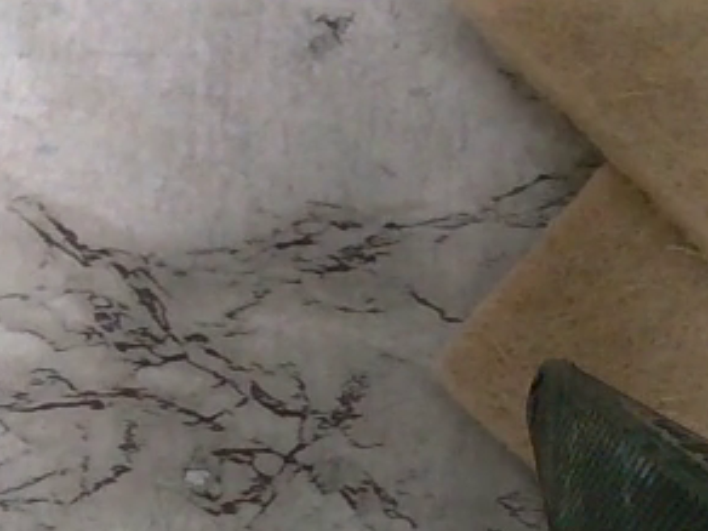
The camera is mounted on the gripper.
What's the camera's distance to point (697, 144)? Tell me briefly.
Approximately 0.179m.
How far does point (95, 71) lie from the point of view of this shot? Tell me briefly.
Somewhere near 0.194m.
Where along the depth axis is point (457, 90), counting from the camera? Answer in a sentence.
Point (457, 90) sits about 0.197m away.
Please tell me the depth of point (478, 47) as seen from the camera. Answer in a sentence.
It's 0.200m away.
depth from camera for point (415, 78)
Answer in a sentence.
I'd say 0.197m.
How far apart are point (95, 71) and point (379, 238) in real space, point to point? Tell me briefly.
Estimated: 0.068m.
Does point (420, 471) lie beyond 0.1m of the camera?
yes
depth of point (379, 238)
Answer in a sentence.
Point (379, 238) sits about 0.188m away.
